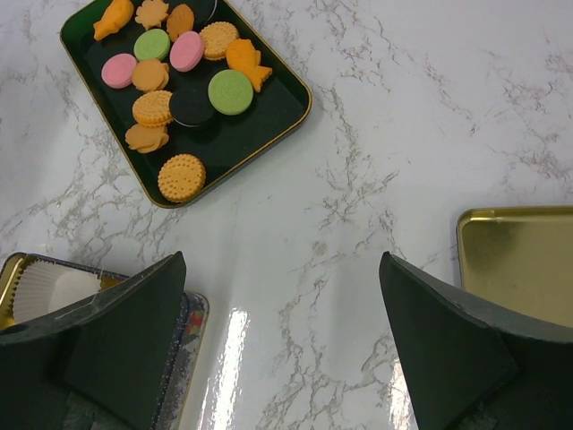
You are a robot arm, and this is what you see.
Gust hitting the glossy gold metal tin at (x=516, y=250) on its centre-facing side: would it move right or left in the photo?
a. left
b. right
b
Someone sees this photo reflected in a mirror. Which half, right or left, should they look at to find the part of the glossy gold metal tin at (x=516, y=250)?
a. left
b. right
a
